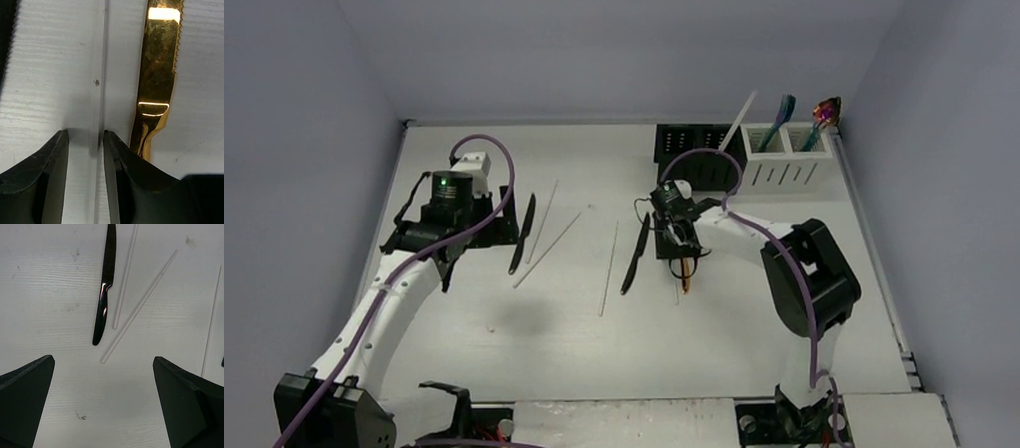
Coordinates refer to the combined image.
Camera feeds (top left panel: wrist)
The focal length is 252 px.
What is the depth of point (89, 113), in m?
0.144
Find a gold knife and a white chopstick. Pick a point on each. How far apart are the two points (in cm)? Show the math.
Gold knife: pixel (160, 58), depth ≈ 12.8 cm
White chopstick: pixel (103, 45), depth ≈ 13.0 cm
Gap across the image ≈ 3.0 cm
Depth gap = 13.0 − 12.8 = 0.2 cm
Straight-line distance = √(gap across the image² + depth gap²) = √(3.0² + 0.2²) = 3.0 cm
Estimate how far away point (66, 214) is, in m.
0.173
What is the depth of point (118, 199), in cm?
7.8
